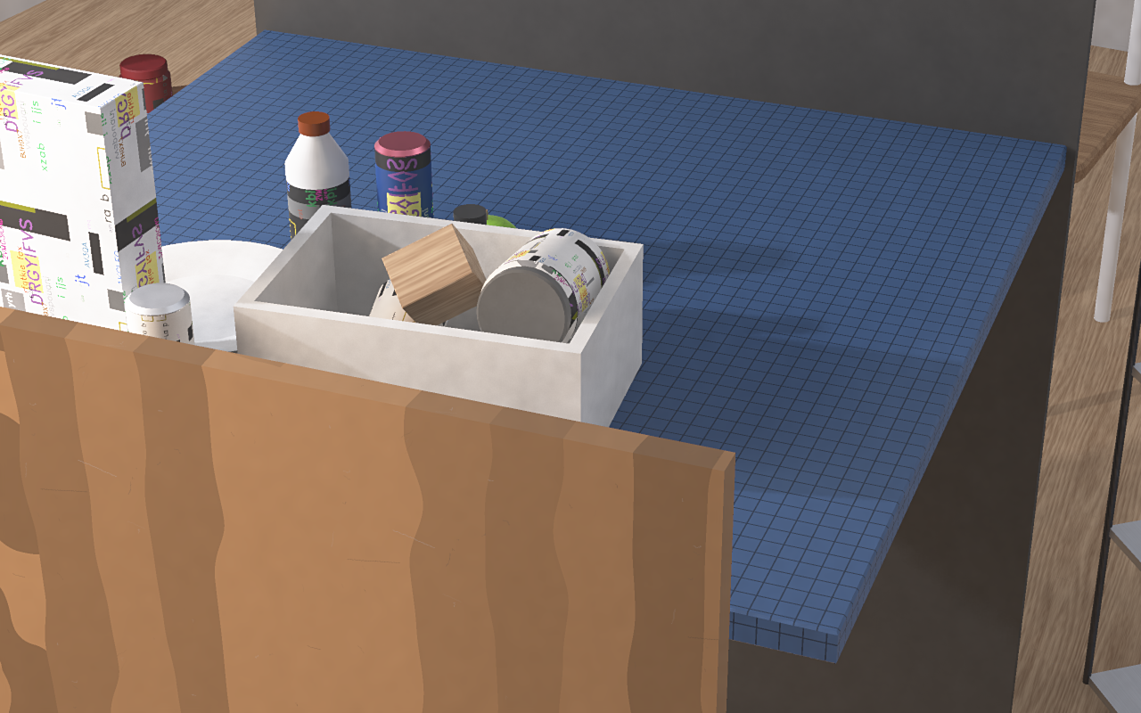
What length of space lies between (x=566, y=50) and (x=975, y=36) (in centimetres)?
48.1

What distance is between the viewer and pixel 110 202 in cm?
178.3

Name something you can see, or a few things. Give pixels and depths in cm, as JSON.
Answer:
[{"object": "block", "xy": [436, 276], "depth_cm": 181.3}]

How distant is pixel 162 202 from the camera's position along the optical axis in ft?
7.42

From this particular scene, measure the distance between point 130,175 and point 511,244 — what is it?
0.34 meters

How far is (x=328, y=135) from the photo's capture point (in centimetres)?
207.8

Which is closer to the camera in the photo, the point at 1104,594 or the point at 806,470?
the point at 806,470

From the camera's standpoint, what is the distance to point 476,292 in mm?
1841

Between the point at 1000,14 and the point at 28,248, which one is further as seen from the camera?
the point at 1000,14

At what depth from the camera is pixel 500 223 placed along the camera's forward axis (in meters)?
2.08

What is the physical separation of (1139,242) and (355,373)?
8.943ft

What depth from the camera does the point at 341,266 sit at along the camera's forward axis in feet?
6.53

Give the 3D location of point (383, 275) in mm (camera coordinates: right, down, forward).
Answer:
(-170, -73, 1982)

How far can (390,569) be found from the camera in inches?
50.84

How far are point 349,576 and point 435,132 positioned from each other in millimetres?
1169

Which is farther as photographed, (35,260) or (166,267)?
(166,267)

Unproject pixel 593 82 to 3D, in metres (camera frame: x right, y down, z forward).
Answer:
(0.026, -0.318, 2.532)

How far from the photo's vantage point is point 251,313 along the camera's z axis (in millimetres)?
1810
